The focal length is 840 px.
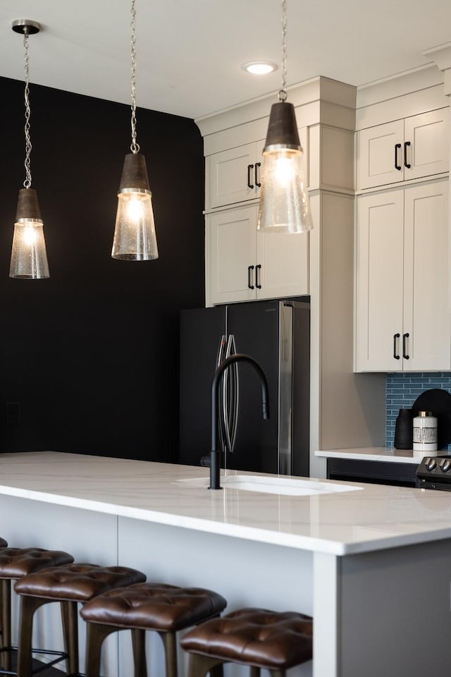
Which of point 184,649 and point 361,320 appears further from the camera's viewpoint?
point 361,320

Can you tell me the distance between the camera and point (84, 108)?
483 cm

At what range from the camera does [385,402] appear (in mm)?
4973

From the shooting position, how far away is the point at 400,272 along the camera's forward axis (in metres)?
4.58

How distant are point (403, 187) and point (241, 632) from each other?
311cm

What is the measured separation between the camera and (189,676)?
210 centimetres

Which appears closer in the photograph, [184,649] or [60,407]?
[184,649]

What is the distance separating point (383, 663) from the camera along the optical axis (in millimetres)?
2061

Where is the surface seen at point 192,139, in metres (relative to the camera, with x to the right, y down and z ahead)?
(-0.21, -1.26, 5.34)

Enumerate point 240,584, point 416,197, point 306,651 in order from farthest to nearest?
point 416,197 → point 240,584 → point 306,651

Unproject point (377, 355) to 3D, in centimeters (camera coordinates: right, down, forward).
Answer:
(84, 10, 468)

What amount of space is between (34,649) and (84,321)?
204cm

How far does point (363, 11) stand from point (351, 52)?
1.64ft

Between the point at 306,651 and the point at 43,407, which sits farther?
the point at 43,407

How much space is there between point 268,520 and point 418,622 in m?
0.46

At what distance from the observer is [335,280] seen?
4.74 metres

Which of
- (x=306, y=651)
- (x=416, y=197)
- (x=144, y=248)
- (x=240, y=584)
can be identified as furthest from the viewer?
(x=416, y=197)

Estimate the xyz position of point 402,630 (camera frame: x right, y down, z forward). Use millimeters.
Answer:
(448, 737, 2129)

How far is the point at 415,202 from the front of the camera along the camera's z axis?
4.50 meters

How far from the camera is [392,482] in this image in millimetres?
4363

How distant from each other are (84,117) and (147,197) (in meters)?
2.01

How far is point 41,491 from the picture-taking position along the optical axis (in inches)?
113

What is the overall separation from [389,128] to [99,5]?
1.80 m
